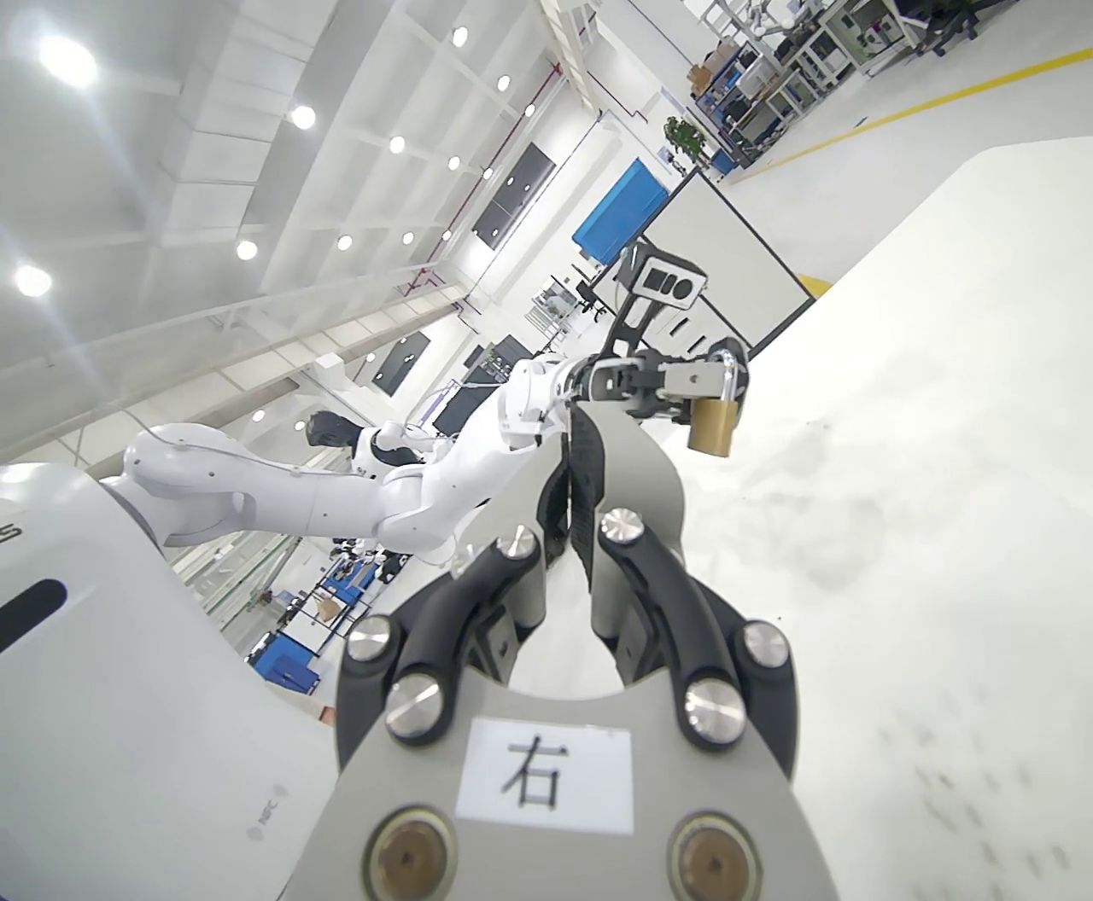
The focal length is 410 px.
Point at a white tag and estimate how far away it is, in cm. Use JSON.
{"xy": [525, 774], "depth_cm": 5.3}
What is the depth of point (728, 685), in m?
0.06
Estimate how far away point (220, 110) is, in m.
2.46
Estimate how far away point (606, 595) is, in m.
0.09
